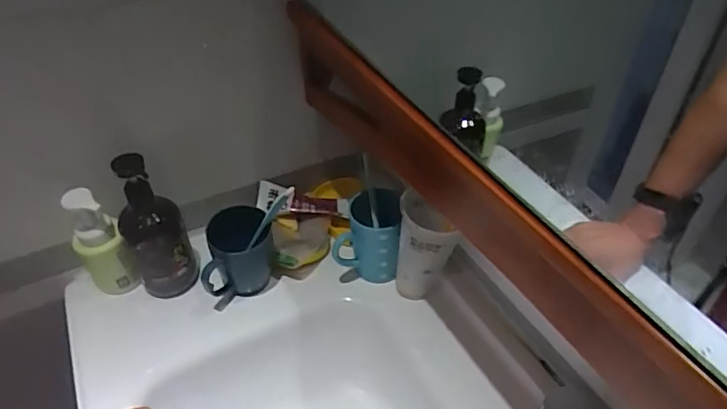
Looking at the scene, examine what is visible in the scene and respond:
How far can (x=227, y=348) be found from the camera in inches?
27.97

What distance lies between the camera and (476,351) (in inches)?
28.02

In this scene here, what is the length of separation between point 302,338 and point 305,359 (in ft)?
0.10

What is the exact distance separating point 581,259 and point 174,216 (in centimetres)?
50.2

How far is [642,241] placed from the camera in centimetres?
70.6

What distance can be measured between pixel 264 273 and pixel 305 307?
2.93 inches

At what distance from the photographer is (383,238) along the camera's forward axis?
657 millimetres

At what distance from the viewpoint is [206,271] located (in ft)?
2.13

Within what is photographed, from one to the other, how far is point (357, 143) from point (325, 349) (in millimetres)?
291

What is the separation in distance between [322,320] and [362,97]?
0.33m

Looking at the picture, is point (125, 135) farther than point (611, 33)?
No

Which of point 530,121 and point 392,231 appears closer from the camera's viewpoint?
point 392,231

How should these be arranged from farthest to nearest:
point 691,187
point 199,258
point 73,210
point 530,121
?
point 530,121
point 199,258
point 691,187
point 73,210

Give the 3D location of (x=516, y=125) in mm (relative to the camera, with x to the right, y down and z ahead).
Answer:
(273, -140, 914)

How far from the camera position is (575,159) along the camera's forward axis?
1066mm

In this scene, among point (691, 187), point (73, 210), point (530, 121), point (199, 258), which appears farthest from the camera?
point (530, 121)

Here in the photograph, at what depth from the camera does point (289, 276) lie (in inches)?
28.90

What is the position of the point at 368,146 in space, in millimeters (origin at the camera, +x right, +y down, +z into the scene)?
(6, -72, 635)

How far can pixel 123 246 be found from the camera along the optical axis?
0.65 metres

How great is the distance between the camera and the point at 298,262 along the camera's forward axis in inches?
27.84

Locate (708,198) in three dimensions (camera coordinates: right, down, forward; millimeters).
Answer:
(514, -9, 762)

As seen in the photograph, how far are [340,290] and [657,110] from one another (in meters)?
1.38

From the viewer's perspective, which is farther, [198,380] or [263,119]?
[263,119]
